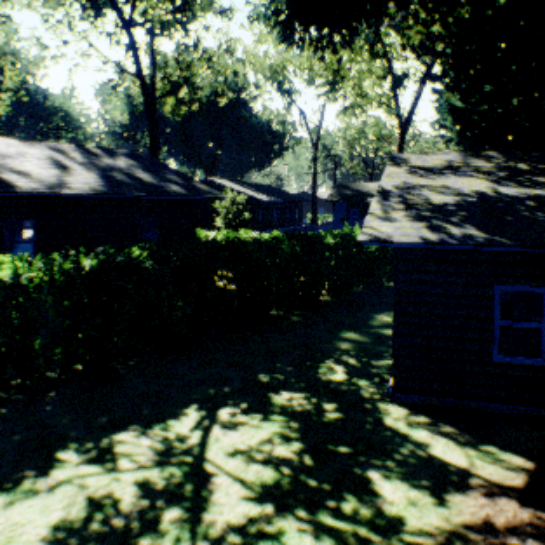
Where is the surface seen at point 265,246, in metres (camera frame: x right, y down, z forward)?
(-0.18, -1.00, 19.48)

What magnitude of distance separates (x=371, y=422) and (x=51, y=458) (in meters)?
5.79

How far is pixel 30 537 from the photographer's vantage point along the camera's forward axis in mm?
7657

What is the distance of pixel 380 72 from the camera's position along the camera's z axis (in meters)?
31.5

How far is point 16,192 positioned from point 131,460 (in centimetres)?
1134

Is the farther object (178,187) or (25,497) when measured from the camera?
(178,187)

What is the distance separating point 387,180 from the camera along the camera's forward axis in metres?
14.1

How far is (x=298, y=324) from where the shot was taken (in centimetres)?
1989

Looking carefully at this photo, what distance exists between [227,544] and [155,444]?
10.6ft

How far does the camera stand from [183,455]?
9.90 meters

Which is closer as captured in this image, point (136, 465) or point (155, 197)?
point (136, 465)

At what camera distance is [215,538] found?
298 inches

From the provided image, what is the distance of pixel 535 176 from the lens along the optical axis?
1340 cm

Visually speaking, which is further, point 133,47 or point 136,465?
point 133,47

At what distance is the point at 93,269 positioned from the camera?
13111 millimetres

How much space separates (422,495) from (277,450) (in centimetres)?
262

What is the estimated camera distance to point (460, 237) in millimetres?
10467

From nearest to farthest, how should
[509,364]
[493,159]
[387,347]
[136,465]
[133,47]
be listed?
1. [136,465]
2. [509,364]
3. [493,159]
4. [387,347]
5. [133,47]

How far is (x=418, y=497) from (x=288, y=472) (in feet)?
6.72

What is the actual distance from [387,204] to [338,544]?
731 cm

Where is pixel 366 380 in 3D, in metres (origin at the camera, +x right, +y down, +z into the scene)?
(2.34, 2.56, 13.82)

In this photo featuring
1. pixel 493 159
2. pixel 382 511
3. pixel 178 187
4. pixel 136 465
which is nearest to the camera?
pixel 382 511

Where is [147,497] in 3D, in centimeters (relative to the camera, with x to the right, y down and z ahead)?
(-177, 318, 858)
